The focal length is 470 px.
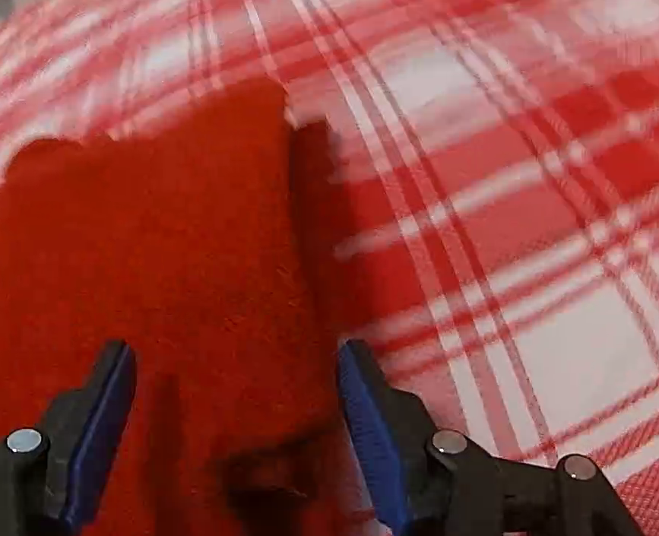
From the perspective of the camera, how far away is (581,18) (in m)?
0.23

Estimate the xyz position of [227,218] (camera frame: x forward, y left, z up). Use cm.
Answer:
(19.1, 4.2, 2.1)

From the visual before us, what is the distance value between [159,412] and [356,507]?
7.5 centimetres

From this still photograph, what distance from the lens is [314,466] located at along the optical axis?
0.15m

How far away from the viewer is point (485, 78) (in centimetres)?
22.8

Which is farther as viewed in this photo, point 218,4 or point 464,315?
point 218,4

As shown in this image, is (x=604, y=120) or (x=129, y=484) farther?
(x=604, y=120)

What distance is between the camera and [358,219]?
0.20 metres

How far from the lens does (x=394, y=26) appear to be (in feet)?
0.92

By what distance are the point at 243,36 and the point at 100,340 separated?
26.6 centimetres

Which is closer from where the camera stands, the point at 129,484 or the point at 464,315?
the point at 129,484

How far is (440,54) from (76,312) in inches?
9.44

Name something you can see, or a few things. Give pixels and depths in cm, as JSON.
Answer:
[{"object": "red garment", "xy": [145, 253], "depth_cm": 19.1}, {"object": "plaid bedsheet", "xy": [571, 177], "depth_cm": 18.2}]

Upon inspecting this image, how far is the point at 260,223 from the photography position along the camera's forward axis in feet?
0.61

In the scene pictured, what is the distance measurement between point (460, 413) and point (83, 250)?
0.18m

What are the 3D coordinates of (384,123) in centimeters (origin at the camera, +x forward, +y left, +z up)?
(23.2, -3.0, 7.3)

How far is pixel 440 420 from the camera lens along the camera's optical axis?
0.488ft

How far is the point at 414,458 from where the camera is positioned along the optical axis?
8.1 cm
